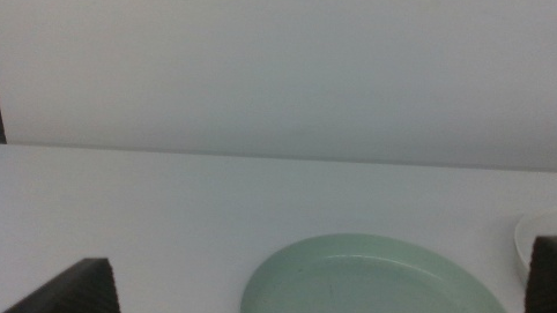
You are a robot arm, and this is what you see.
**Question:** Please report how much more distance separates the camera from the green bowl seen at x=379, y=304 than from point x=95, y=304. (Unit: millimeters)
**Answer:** 269 mm

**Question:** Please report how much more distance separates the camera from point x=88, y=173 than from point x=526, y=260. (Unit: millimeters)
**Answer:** 117 mm

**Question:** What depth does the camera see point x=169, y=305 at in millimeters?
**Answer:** 367 mm

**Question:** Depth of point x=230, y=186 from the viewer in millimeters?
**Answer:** 522 mm

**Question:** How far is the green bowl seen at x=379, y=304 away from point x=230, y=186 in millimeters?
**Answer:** 204 mm

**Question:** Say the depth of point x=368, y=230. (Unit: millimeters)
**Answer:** 463 mm

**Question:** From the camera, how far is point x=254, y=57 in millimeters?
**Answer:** 568 mm

